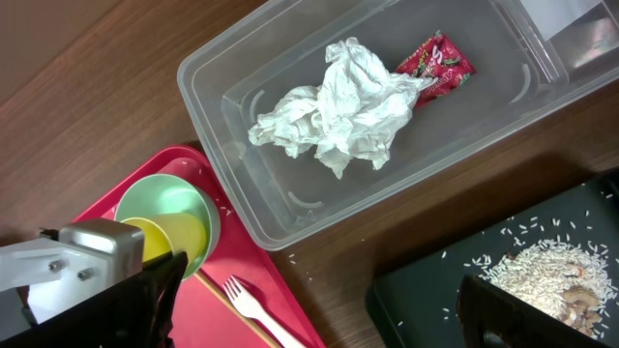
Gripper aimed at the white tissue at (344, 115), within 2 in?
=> Yes.
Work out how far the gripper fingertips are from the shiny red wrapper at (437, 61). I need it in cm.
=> About 28.8 cm from the shiny red wrapper at (437, 61).
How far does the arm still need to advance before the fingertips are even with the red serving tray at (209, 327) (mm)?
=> Something like 187 mm.
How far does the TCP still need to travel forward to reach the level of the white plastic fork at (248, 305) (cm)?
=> About 18.9 cm, forward only.
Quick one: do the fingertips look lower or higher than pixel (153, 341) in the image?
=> The fingertips are higher in the image.
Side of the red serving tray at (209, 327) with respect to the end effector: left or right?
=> I'm going with left.
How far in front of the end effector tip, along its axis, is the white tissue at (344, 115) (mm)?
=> Approx. 229 mm.
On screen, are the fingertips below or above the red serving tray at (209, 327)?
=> The fingertips appear above the red serving tray at (209, 327) in the image.
